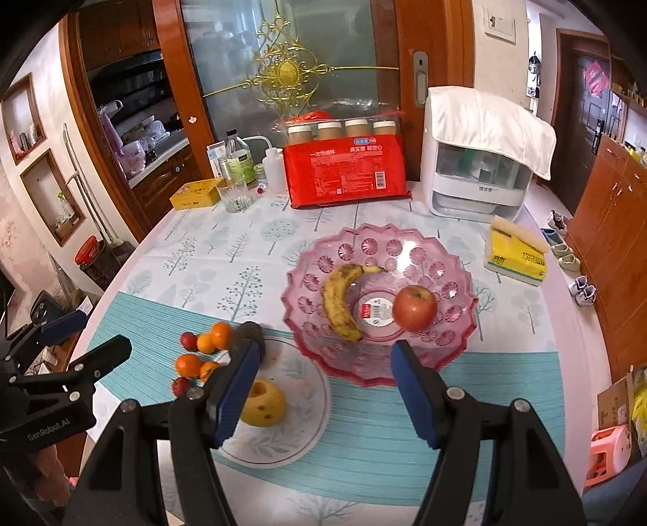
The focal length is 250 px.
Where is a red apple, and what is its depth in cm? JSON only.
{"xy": [414, 306], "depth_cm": 31.4}
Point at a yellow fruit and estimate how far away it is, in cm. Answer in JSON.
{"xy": [263, 410], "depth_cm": 25.2}
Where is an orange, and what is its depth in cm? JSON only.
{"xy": [187, 364], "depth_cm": 31.5}
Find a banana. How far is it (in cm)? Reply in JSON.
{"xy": [333, 293], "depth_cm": 35.6}
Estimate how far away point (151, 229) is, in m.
1.233
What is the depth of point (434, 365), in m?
0.250
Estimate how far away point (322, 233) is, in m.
0.523
